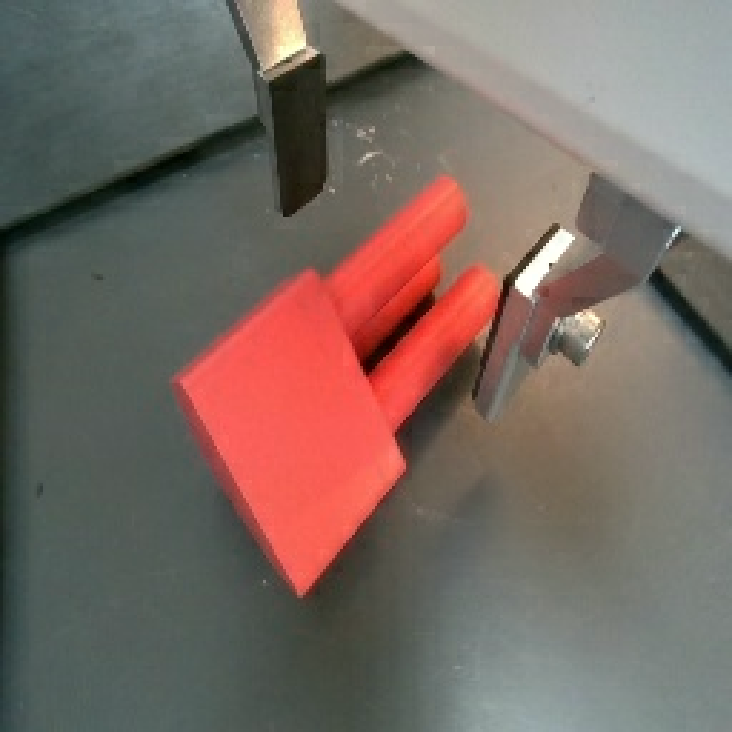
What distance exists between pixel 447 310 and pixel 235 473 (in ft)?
0.26

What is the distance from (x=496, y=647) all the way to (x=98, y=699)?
11.5 centimetres

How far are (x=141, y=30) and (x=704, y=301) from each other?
259 millimetres

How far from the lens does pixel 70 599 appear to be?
14.1cm

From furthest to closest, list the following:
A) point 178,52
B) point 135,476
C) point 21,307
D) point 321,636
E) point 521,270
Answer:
1. point 178,52
2. point 21,307
3. point 135,476
4. point 321,636
5. point 521,270

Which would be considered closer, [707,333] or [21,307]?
[707,333]

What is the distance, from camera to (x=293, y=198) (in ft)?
0.55

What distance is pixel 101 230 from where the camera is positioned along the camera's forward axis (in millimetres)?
215

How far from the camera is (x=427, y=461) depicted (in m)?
0.15

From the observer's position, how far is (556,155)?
0.22 m

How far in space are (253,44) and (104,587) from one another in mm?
137

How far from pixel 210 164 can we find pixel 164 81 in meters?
0.04

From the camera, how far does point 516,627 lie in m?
0.13

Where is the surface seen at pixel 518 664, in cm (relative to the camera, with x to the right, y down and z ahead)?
(4.5, 6.2, 12.5)

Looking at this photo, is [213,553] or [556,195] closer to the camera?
[213,553]

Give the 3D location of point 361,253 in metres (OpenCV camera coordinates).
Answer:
(0.001, -0.026, 0.135)

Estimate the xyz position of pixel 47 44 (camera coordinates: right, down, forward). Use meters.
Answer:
(-0.143, -0.112, 0.204)

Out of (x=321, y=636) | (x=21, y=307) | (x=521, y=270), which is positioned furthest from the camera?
(x=21, y=307)

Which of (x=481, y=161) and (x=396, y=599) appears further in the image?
(x=481, y=161)

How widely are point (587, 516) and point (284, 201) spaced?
5.15 inches

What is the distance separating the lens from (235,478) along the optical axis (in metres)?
0.11

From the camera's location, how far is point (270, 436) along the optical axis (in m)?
0.11

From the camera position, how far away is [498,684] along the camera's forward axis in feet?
0.40
